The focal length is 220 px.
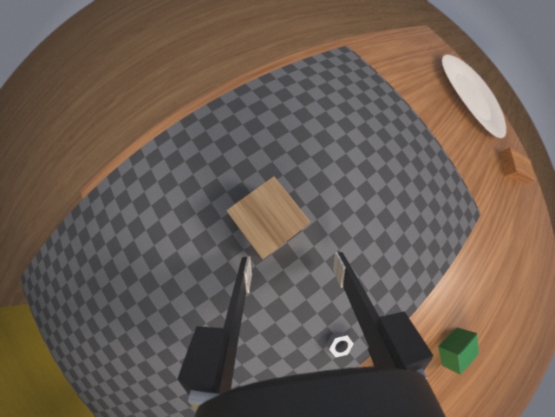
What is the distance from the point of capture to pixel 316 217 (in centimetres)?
18.5

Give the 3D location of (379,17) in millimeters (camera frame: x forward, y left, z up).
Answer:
(1382, -995, 1860)

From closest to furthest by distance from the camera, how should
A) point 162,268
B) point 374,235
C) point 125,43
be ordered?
point 162,268, point 374,235, point 125,43

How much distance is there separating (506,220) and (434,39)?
1.314ft

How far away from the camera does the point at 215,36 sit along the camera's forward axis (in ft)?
3.71

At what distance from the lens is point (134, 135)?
94.4cm

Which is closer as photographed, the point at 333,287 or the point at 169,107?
the point at 333,287

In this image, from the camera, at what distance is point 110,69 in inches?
40.67

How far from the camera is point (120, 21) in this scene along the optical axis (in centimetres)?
117.7

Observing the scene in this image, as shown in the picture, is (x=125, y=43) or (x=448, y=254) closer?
(x=448, y=254)

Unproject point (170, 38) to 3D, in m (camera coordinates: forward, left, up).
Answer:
(1.113, 0.781, 1.237)

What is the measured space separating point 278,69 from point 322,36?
148.2 centimetres

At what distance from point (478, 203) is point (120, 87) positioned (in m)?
1.70

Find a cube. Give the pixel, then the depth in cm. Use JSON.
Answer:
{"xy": [459, 350], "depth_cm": 13.7}

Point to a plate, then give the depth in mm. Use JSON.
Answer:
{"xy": [475, 95], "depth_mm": 256}

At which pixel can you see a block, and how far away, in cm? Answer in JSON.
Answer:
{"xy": [268, 217], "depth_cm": 14.2}

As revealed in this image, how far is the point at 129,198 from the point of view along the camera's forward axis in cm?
17.5

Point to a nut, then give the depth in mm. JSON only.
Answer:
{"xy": [343, 347], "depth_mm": 159}

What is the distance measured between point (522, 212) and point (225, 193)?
0.51 metres

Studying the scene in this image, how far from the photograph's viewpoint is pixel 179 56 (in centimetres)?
107.5

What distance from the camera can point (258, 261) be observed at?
0.571ft
